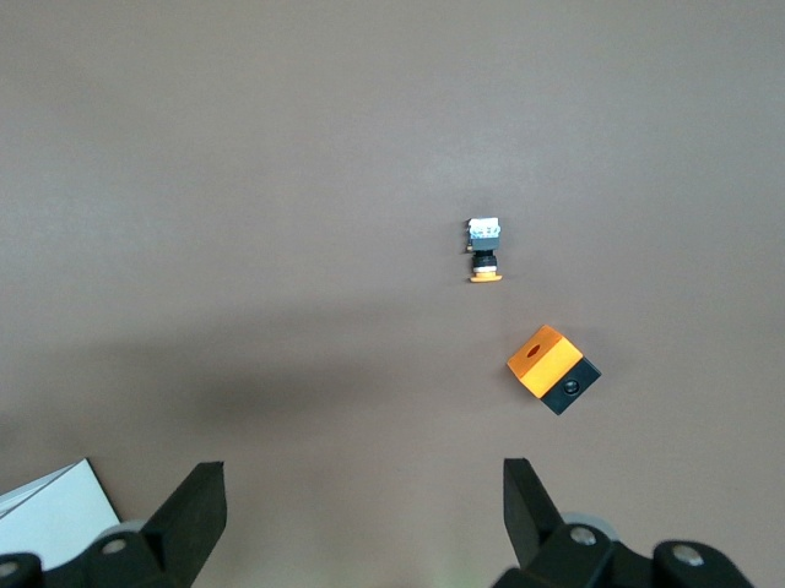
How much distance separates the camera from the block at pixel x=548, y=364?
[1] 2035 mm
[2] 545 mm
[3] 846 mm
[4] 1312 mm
[2]
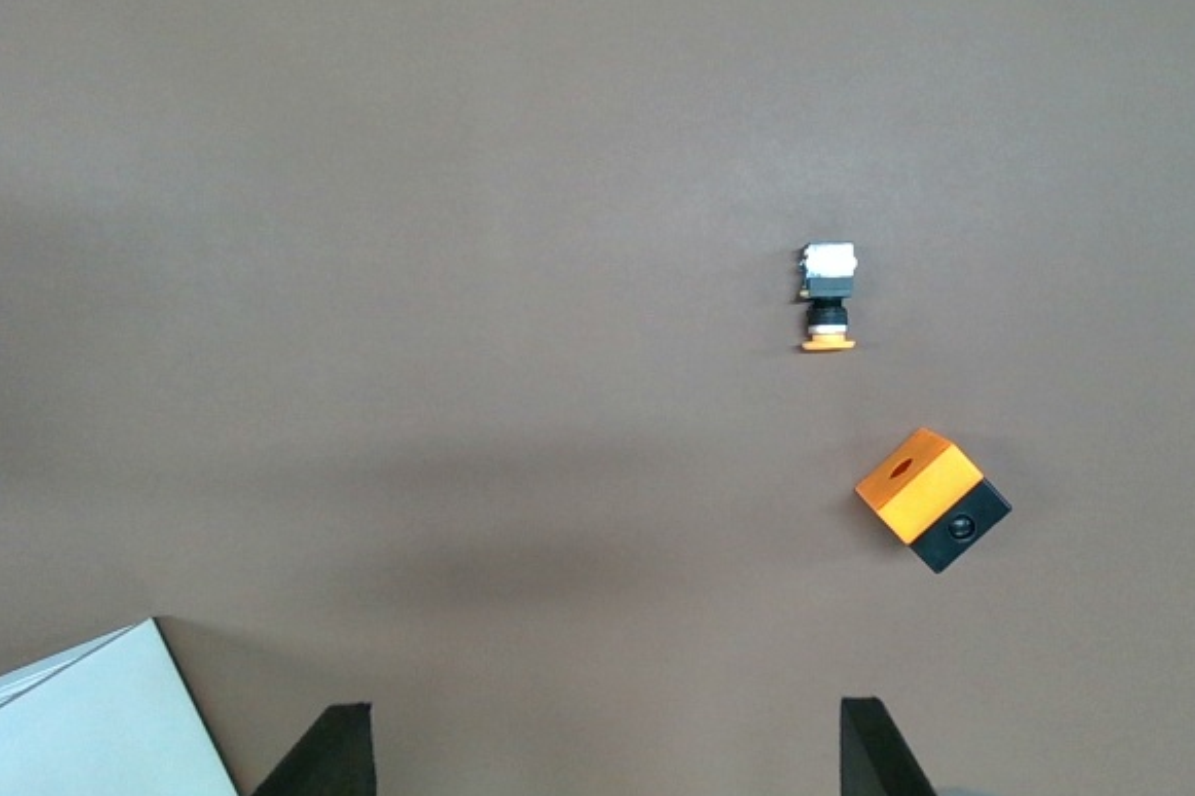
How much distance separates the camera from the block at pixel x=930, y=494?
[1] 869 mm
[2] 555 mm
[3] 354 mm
[2]
